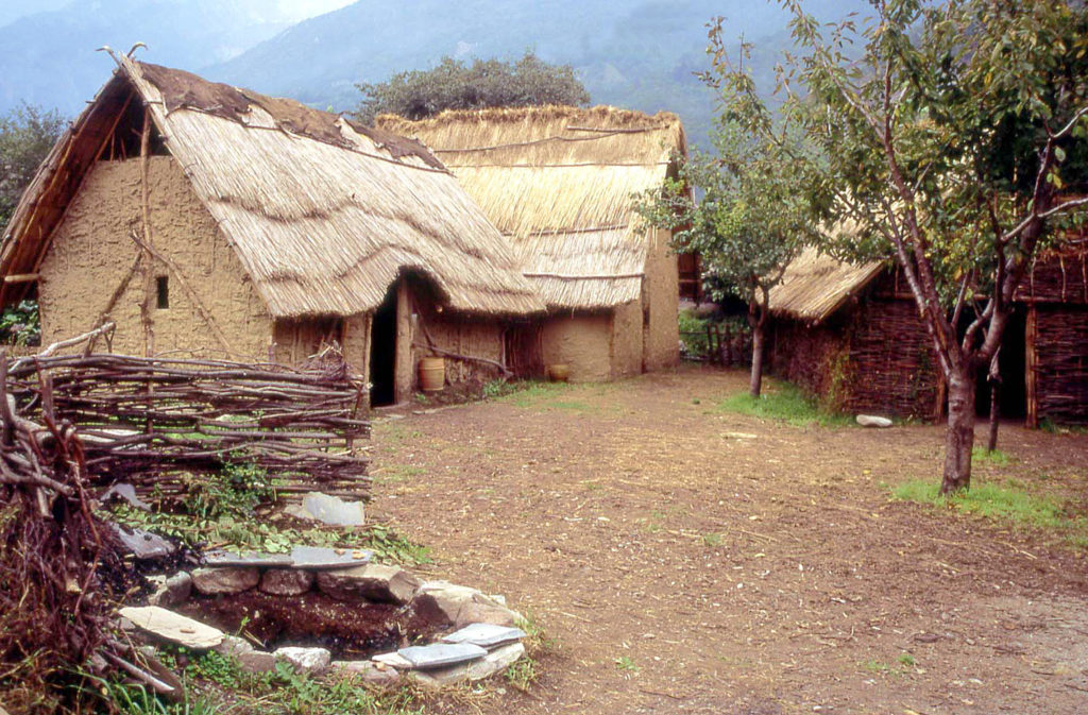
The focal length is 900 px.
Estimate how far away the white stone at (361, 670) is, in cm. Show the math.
Endpoints: (332, 661), (400, 679)
Physical span ≈ 31.9 cm
Apparent span = sqrt((400 - 332)^2 + (679 - 661)^2) = 70 px
Distance from the camera = focal length * physical span / apparent span = 900 * 31.9 / 70 = 410.1 cm
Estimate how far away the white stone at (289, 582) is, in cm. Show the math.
Endpoints: (259, 583), (312, 583)
Physical span ≈ 29.0 cm
Apparent span = 312 - 259 = 53 px
Distance from the camera = focal length * physical span / apparent span = 900 * 29.0 / 53 = 492.5 cm
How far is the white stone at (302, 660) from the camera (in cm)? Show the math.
Endpoints: (272, 655), (331, 658)
Physical span ≈ 26.4 cm
Apparent span = sqrt((331 - 272)^2 + (658 - 655)^2) = 59 px
Distance from the camera = focal length * physical span / apparent span = 900 * 26.4 / 59 = 402.7 cm
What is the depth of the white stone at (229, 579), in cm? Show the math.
Endpoints: (191, 581), (259, 579)
Physical span ≈ 36.2 cm
Apparent span = sqrt((259 - 191)^2 + (581 - 579)^2) = 68 px
Distance from the camera = focal length * physical span / apparent span = 900 * 36.2 / 68 = 479.1 cm
